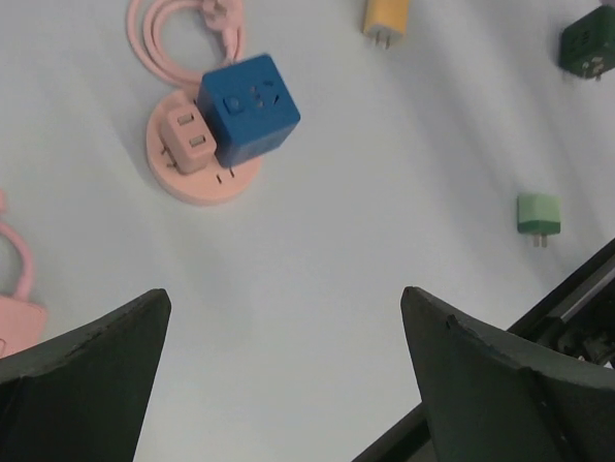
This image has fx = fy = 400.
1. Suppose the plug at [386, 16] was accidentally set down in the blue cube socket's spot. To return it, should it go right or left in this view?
right
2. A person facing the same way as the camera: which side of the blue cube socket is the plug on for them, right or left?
right
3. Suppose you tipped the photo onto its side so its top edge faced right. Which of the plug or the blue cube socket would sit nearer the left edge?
the blue cube socket
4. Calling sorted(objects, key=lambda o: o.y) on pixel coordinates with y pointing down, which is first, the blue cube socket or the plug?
the plug
